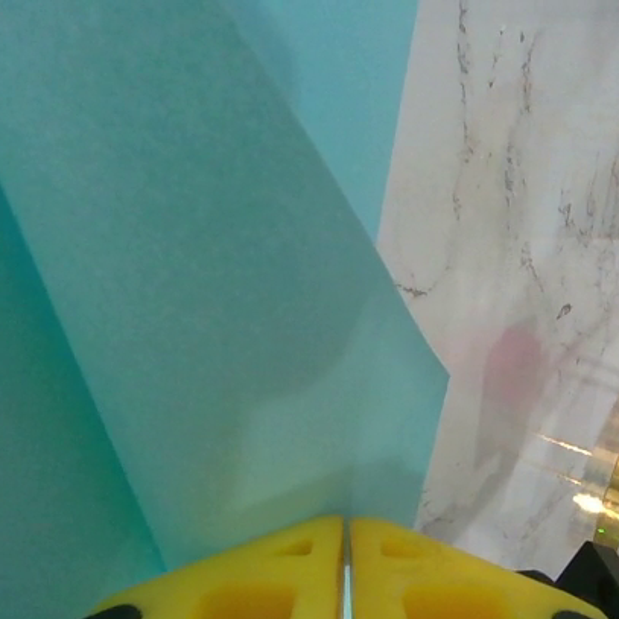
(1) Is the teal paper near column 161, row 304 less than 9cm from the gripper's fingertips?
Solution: Yes.
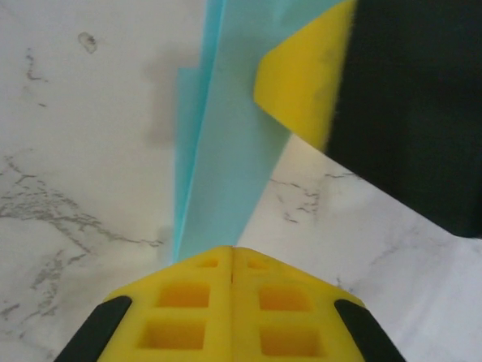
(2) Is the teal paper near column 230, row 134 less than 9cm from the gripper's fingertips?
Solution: Yes.
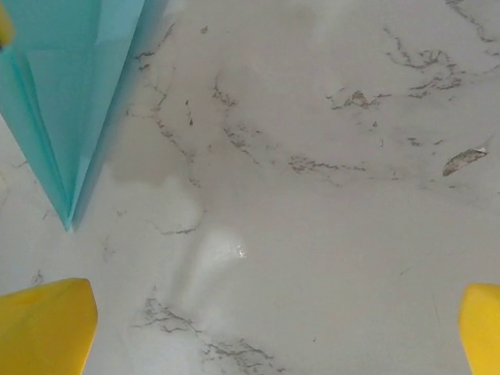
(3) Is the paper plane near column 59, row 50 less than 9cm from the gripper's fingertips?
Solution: No.
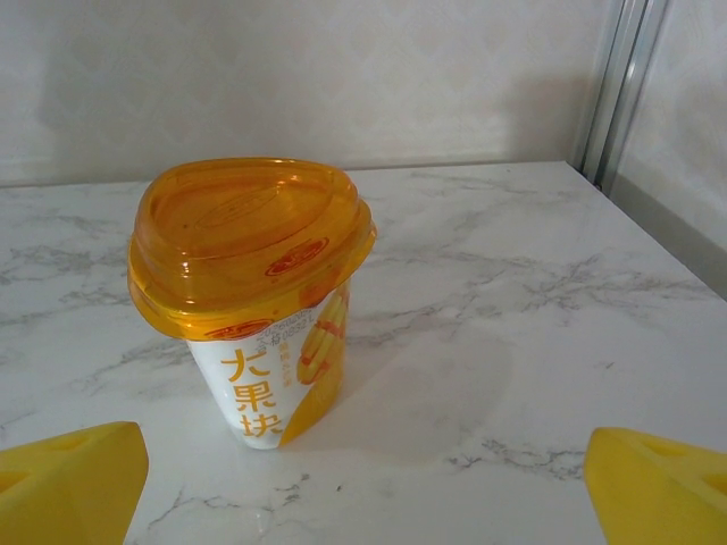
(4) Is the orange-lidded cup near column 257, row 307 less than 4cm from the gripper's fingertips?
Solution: No.
